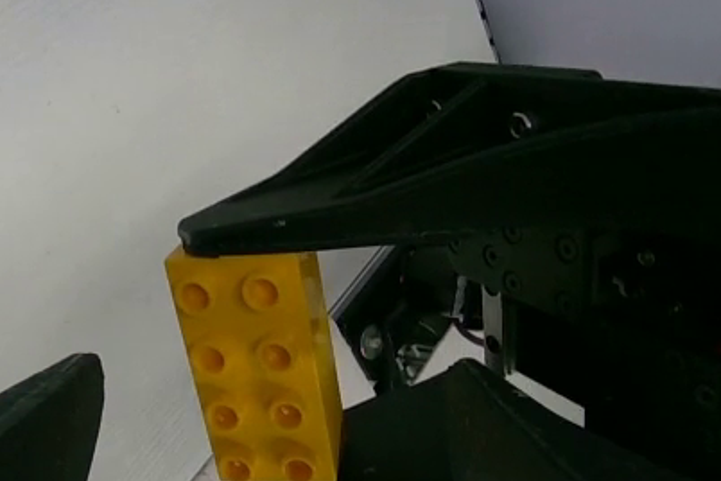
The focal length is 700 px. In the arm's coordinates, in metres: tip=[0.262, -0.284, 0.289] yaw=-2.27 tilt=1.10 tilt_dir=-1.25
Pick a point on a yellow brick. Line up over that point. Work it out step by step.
Yellow brick: at (251, 311)
Going straight down, the gripper lands at: (206, 362)
Gap right in the picture ≈ 0.004 m
Gap up in the picture ≈ 0.012 m
Picture right, in the arm's axes = (cos(yaw), sin(yaw)) = (cos(-2.27), sin(-2.27)) = (-0.644, -0.765)
Picture up, in the arm's axes = (-sin(yaw), cos(yaw)) = (0.765, -0.644)
Move = gap right · picture right + gap up · picture up = 0.004 · (-0.644, -0.765) + 0.012 · (0.765, -0.644) = (0.007, -0.011) m
New position = tip + move = (0.262, -0.284) + (0.007, -0.011) = (0.269, -0.295) m
Distance to move = √(0.007² + (-0.011)²) = 0.013 m
Already lined up (within 0.02 m)? 0.013 < 0.02, so yes
